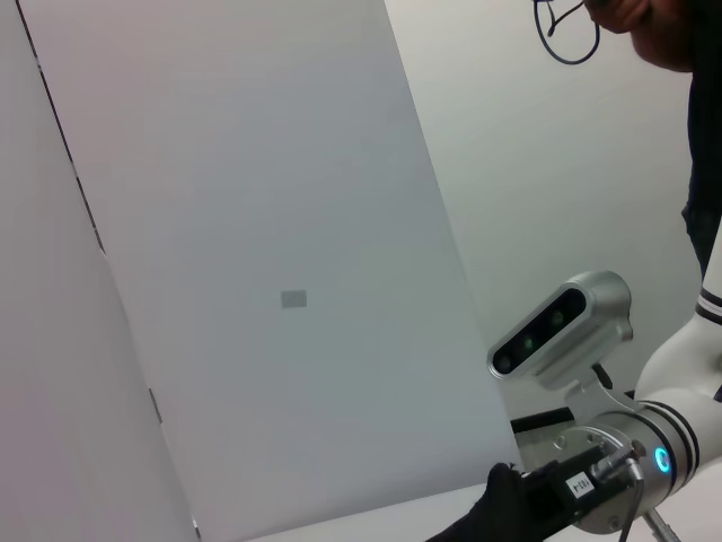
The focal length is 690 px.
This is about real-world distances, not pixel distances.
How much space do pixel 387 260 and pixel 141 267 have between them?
0.960ft

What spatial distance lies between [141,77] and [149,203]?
14.5cm

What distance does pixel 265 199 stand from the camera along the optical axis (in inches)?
31.54

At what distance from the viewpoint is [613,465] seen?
379mm

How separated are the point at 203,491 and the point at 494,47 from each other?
1862mm

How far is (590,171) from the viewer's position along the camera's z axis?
2320 mm

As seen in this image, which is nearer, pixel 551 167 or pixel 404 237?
pixel 404 237

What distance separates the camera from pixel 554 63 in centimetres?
226.6

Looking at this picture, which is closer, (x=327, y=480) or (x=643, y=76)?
(x=327, y=480)

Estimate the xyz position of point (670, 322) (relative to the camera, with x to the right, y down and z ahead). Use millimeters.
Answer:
(1094, 165, 2395)

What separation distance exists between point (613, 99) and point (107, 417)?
2043 millimetres

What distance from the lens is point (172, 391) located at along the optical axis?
32.74 inches

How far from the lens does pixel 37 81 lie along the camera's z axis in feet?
2.619

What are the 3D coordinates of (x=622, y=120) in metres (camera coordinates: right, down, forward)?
(0.887, -0.510, 2.291)

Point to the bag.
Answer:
(496, 523)

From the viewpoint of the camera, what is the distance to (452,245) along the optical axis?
2.580 feet

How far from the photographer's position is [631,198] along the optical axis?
2.333 metres
